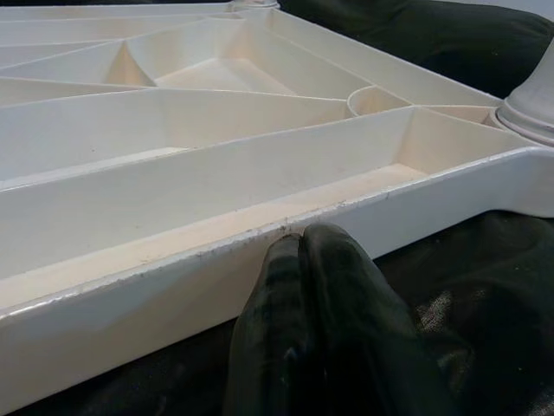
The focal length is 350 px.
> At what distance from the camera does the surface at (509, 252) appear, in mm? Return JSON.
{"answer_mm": 130}
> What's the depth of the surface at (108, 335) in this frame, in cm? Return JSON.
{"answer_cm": 8}
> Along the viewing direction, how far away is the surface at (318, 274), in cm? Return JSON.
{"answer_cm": 7}
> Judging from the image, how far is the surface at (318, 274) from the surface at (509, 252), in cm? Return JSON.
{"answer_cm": 10}
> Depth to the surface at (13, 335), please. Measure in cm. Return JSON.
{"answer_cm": 7}
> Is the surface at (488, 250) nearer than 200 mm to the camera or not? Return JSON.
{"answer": true}
